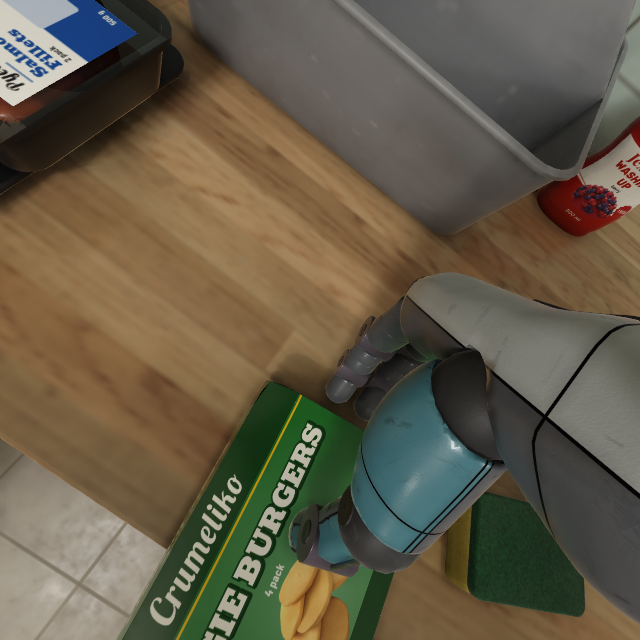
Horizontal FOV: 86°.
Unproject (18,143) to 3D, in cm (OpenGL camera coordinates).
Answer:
(-17.0, 9.9, -19.2)

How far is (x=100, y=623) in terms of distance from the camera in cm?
85.7

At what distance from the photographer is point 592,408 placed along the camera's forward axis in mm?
63

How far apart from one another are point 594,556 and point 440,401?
41 millimetres

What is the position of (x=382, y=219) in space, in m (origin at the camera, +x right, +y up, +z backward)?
(0.059, 0.096, -0.324)

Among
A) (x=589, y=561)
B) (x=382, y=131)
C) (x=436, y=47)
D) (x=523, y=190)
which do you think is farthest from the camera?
(x=436, y=47)

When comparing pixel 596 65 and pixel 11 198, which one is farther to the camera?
pixel 596 65

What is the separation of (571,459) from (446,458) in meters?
0.03

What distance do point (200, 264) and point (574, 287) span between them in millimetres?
393

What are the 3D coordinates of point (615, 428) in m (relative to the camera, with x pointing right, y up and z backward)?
(0.051, -0.019, -0.058)

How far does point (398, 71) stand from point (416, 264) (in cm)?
15.2

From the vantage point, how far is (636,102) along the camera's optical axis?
0.40 meters

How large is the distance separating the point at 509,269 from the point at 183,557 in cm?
36.8

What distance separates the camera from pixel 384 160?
0.30 m

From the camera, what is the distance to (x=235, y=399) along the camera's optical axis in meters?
0.24

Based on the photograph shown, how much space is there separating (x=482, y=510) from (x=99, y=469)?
0.823ft

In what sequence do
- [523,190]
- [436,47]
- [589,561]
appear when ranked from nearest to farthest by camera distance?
[589,561]
[523,190]
[436,47]

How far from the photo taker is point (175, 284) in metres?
0.25

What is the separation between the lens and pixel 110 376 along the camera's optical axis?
220 millimetres

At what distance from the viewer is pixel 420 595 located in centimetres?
23.9

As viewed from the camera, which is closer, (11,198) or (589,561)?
(589,561)

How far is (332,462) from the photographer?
0.694 ft

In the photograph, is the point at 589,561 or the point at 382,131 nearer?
the point at 589,561
